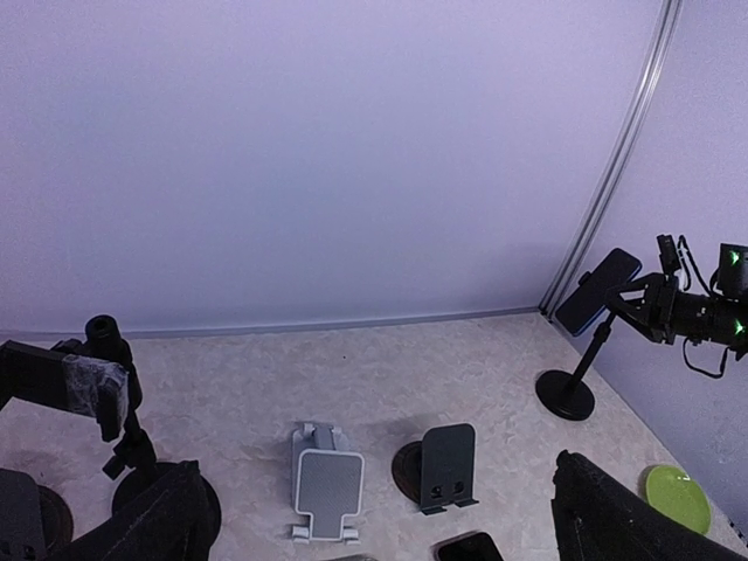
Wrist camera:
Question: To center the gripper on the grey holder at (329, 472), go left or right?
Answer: left

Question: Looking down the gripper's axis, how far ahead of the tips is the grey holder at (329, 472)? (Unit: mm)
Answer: approximately 189 millimeters

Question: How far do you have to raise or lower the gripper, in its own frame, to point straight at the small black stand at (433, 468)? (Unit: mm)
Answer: 277 millimeters down

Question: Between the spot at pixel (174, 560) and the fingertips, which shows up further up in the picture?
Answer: the fingertips

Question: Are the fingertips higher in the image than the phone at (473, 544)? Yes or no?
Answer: yes

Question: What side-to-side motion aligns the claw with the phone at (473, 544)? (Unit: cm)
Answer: 10.6 centimeters right

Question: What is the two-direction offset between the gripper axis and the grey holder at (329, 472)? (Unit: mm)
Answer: 45 millimeters left and 243 millimeters down

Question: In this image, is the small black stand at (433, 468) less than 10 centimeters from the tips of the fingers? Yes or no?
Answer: no

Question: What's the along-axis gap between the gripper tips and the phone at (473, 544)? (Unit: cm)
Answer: approximately 15.0 centimeters

